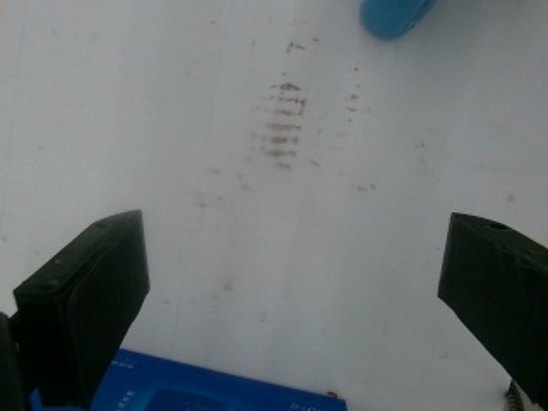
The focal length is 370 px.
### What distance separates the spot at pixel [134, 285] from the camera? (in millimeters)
It's 90 mm away.

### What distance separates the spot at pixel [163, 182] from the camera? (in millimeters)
Close to 320 mm.

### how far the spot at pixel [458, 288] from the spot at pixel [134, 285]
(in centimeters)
Straight line: 7.9 cm.

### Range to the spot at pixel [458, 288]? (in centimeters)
Depth: 9.1 cm.

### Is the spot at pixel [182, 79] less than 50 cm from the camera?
Yes.

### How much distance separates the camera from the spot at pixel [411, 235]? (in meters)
Roughly 0.320 m.

